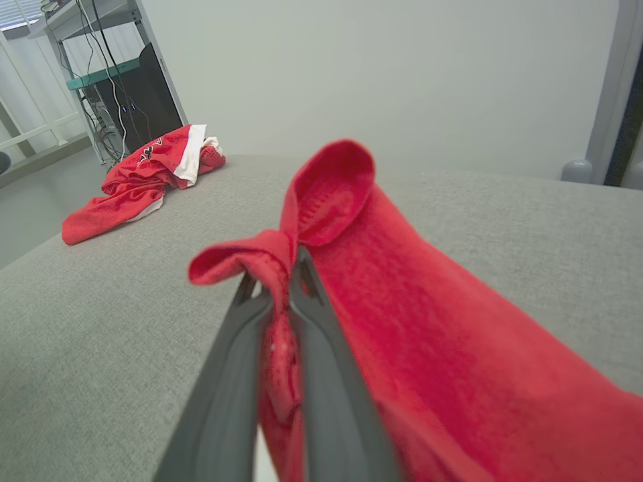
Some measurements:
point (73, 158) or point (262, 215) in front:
Point (262, 215)
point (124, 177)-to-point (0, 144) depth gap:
1.634 m
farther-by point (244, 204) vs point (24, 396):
0.153 m
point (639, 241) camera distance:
0.220 m
